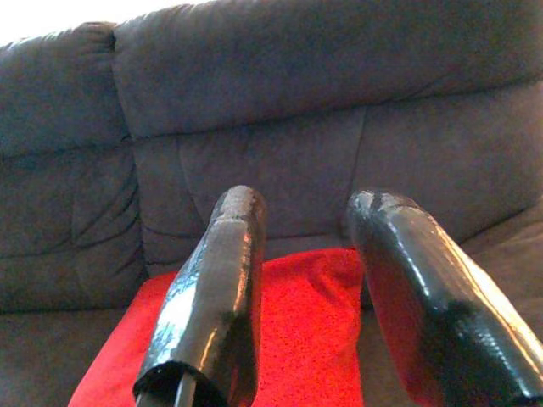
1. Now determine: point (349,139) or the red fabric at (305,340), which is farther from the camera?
Probably point (349,139).
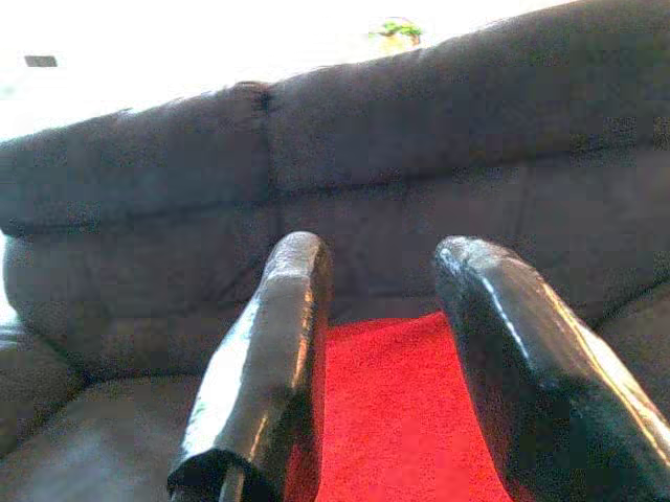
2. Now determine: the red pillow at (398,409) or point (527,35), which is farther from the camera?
Probably point (527,35).
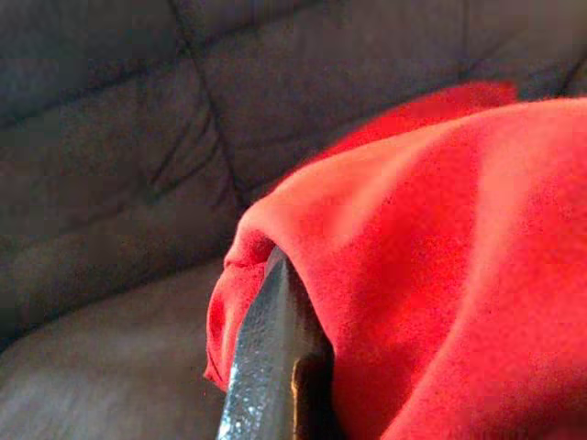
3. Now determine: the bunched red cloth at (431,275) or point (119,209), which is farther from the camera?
Probably point (119,209).
